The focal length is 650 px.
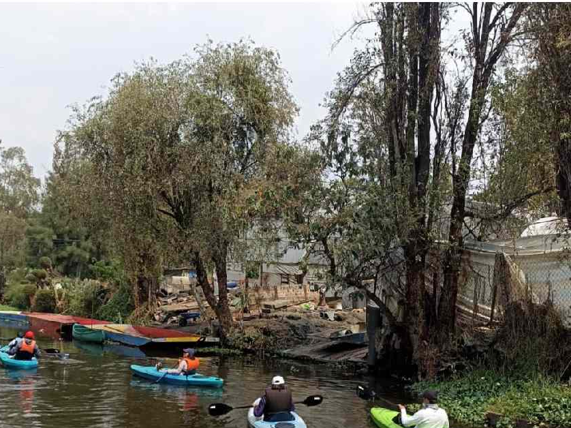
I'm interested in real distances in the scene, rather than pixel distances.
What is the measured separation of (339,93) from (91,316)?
913 inches

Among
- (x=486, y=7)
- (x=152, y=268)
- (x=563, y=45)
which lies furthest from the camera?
(x=152, y=268)

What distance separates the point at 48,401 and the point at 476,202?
1135cm

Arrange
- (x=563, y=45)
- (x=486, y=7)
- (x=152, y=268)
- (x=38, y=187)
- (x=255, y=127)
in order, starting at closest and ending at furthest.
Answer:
(x=563, y=45), (x=486, y=7), (x=255, y=127), (x=152, y=268), (x=38, y=187)

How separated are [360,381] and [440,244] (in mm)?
4643

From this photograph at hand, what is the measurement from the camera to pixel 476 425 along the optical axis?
12818mm

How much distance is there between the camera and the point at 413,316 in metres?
17.3

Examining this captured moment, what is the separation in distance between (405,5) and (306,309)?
662 inches

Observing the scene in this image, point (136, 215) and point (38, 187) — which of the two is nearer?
point (136, 215)

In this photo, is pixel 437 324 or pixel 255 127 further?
pixel 255 127

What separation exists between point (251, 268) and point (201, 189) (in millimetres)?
3313

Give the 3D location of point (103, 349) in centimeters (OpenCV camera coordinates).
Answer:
(-726, 539, 2584)

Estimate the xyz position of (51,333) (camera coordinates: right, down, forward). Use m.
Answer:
(-11.31, 5.78, 31.31)

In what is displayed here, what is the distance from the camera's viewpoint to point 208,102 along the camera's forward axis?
22225 millimetres

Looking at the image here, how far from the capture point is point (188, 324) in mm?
29623

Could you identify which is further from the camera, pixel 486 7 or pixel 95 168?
pixel 95 168

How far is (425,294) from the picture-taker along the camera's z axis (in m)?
17.1

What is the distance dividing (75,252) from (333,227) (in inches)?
1362

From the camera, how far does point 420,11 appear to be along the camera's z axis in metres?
16.1

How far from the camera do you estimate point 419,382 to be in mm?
16320

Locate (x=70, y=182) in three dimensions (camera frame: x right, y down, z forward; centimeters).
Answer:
(-901, -130, 2730)

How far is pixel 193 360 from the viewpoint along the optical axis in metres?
17.8

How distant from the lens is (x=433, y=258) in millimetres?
16689
